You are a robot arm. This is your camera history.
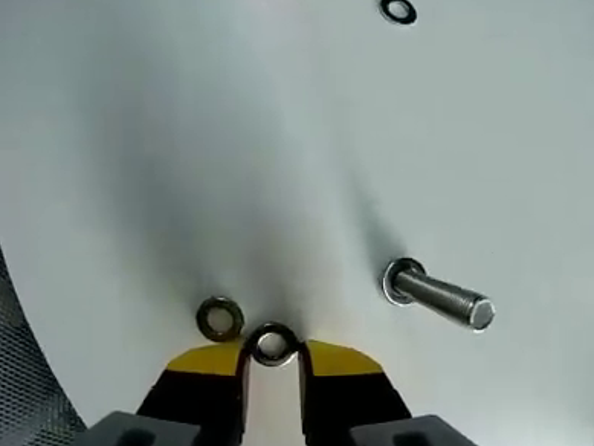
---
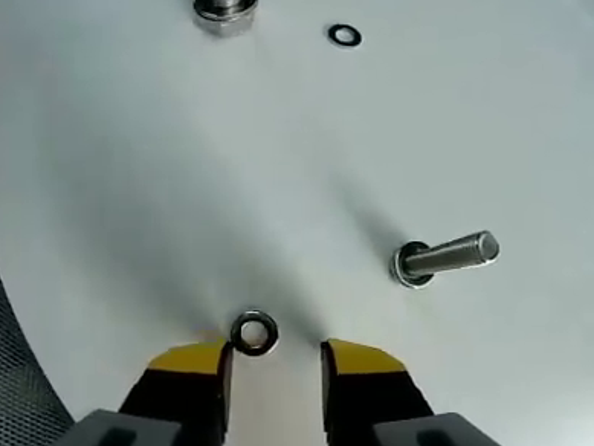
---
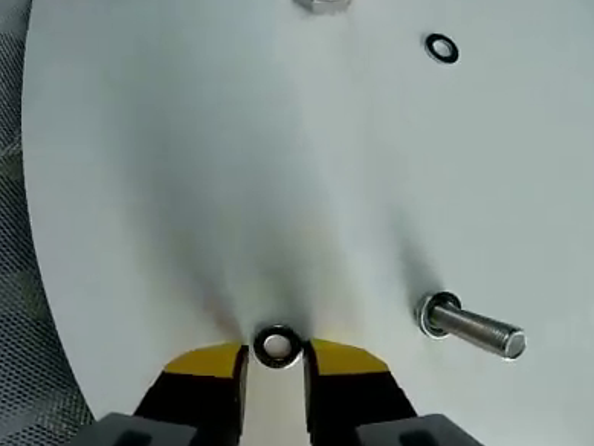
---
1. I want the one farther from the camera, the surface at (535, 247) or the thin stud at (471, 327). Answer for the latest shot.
the surface at (535, 247)
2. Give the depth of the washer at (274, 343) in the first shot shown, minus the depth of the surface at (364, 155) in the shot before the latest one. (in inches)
-0.8 inches
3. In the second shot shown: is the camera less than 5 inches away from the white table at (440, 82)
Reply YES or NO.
NO
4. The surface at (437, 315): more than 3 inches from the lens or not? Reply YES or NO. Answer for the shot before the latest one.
YES
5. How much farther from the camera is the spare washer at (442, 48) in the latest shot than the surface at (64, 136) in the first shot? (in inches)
0.8 inches
